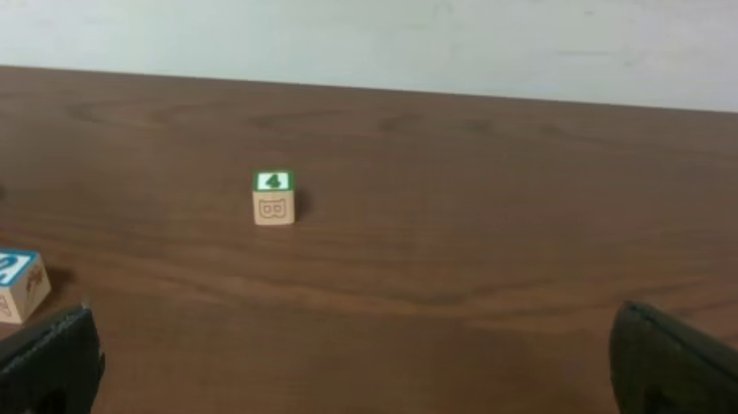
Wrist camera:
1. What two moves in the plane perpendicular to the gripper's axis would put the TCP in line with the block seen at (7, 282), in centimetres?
Go 19.1 centimetres to the left and 11.6 centimetres down.
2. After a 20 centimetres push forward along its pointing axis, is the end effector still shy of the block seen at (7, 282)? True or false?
false
